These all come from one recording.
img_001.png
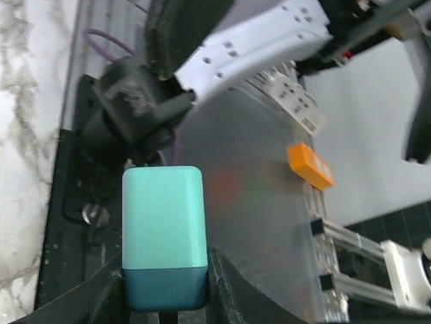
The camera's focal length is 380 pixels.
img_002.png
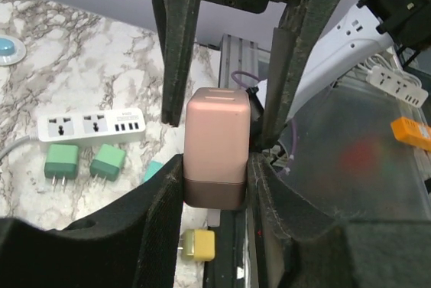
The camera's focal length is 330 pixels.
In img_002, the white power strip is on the left.
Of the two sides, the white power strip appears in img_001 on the right.
